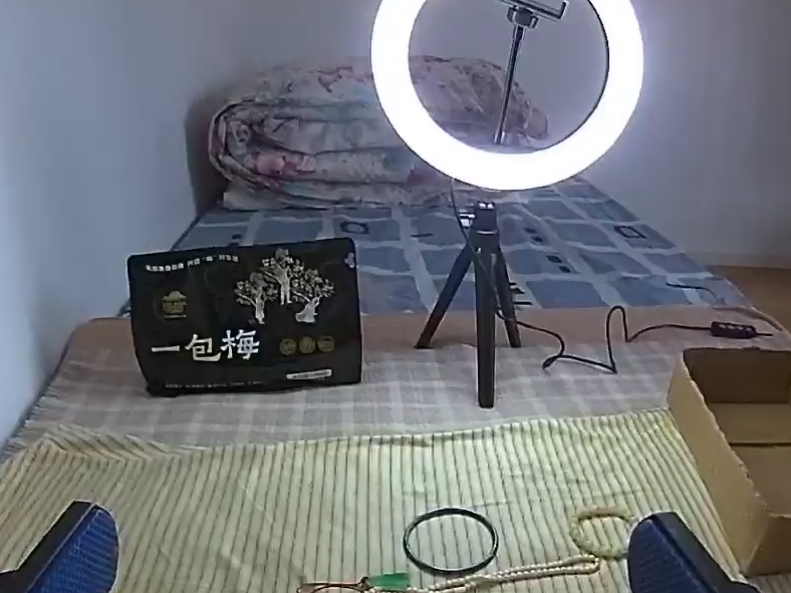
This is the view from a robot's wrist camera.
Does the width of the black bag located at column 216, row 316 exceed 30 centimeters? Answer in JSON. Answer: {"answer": false}
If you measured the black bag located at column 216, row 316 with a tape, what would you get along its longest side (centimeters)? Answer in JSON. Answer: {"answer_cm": 23.5}
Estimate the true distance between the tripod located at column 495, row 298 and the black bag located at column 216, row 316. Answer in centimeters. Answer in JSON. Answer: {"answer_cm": 28.6}
